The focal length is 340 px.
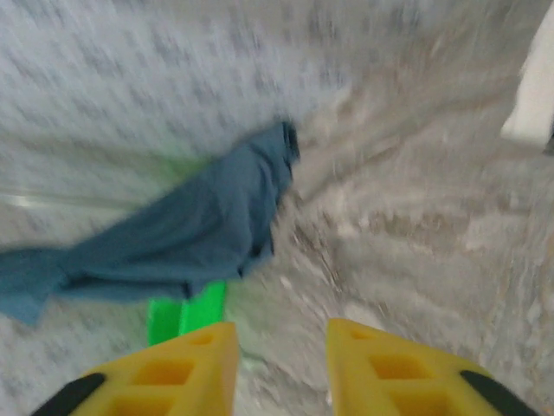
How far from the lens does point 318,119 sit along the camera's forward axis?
20.40 inches

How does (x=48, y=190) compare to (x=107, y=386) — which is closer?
(x=107, y=386)

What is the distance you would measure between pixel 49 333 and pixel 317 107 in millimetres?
757

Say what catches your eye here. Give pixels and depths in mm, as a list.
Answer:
- blue shirt [191,225]: 580 mm

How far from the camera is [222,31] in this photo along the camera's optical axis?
36.2 centimetres

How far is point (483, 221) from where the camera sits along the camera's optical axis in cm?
30.2

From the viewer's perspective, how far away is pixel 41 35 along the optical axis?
0.352 metres

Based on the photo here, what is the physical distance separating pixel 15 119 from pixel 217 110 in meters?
0.301

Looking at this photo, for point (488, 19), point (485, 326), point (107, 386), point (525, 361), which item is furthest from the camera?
point (488, 19)

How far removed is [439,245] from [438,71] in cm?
18.3

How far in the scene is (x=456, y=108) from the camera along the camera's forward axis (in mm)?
333

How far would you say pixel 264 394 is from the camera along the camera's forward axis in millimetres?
564

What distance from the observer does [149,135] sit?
0.571 meters

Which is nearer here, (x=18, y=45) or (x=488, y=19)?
(x=488, y=19)

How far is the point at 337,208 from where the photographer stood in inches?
18.25

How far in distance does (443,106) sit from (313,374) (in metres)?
0.378

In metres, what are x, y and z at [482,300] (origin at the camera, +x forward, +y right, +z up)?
(0.296, 0.181, -0.081)

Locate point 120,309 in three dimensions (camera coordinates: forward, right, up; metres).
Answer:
(0.843, -0.395, -0.254)
